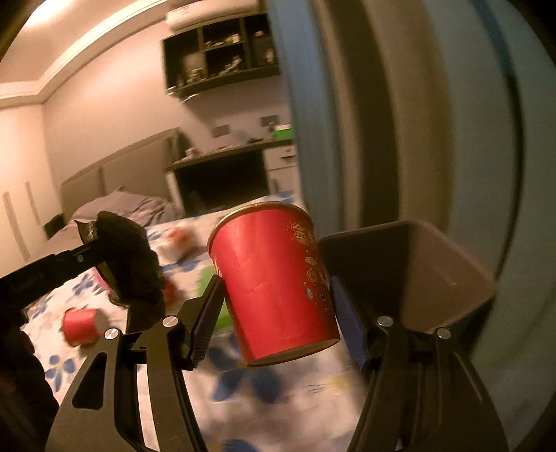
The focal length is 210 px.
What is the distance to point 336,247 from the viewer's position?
1.157 feet

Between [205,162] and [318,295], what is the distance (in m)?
1.68

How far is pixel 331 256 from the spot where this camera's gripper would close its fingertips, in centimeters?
24.5

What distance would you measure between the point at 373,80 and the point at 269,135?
1.62 m

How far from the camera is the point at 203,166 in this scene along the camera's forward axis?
1590 mm

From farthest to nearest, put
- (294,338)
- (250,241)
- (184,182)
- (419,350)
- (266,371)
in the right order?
(184,182) → (266,371) → (250,241) → (294,338) → (419,350)

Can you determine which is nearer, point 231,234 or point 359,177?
point 231,234

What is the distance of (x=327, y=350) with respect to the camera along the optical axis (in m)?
0.20

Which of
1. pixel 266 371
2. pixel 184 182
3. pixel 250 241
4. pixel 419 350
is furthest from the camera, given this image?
pixel 184 182

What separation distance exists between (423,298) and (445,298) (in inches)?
2.69

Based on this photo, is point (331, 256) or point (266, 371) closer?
point (266, 371)

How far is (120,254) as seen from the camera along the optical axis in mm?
144

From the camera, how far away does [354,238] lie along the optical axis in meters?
0.35

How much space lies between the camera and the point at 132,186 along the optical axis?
5.236 feet

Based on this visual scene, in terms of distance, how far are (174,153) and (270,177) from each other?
89.8 cm

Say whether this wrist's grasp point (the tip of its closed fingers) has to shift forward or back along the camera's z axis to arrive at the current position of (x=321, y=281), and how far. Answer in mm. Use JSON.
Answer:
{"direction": "back", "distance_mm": 23}

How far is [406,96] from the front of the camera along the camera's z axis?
0.27 meters

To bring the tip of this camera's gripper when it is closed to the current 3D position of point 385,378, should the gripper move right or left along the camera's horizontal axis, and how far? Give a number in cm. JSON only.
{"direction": "right", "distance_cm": 3.1}

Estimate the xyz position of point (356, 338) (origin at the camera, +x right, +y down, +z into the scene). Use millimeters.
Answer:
(31, 42, 71)

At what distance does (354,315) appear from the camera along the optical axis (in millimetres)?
77

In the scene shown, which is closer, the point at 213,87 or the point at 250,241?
the point at 250,241

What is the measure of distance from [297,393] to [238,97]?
2.03 m

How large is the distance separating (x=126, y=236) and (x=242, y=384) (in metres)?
0.18

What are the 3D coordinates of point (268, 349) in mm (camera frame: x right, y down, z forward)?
(-4, 54, 84)

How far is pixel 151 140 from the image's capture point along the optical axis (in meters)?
1.62

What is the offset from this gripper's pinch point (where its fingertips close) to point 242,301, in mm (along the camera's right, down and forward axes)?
(-18, -1, -30)

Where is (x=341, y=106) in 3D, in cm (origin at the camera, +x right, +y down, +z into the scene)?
(15.2, -28.5, 43.3)
